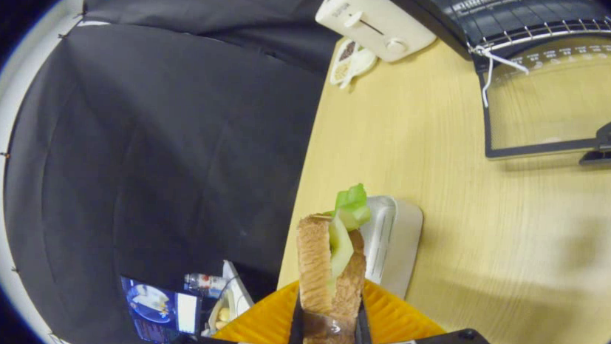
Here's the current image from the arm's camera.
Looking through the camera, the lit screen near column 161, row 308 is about 65 cm away.
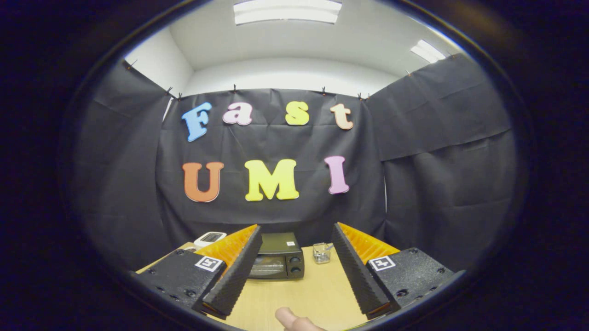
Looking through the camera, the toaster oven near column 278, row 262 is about 43 cm away.
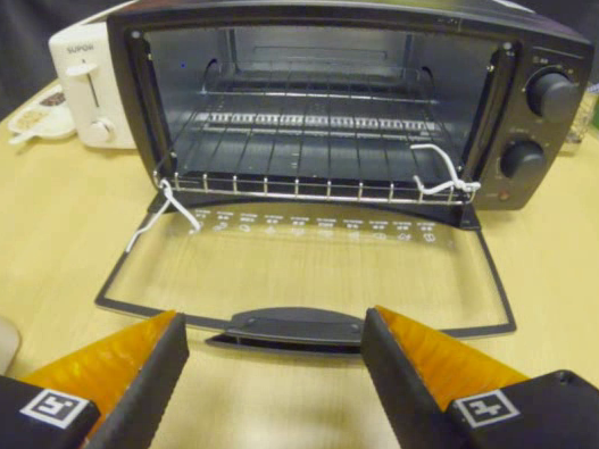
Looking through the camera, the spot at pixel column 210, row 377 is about 20 cm away.
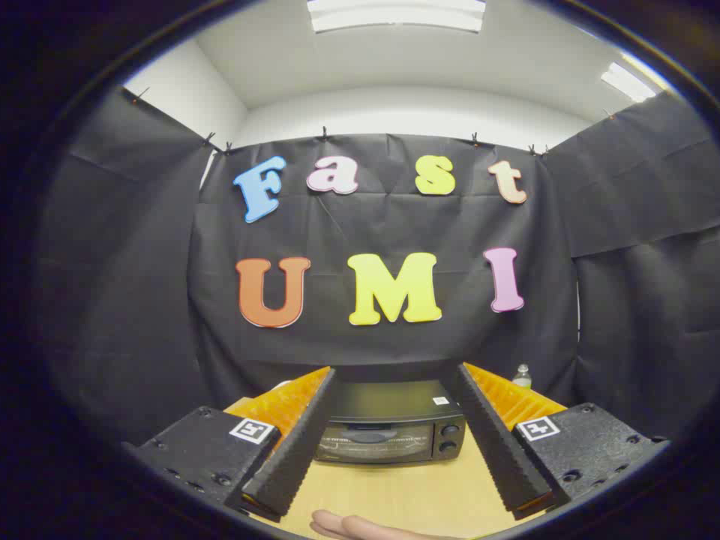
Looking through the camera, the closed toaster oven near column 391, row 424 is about 36 cm away.
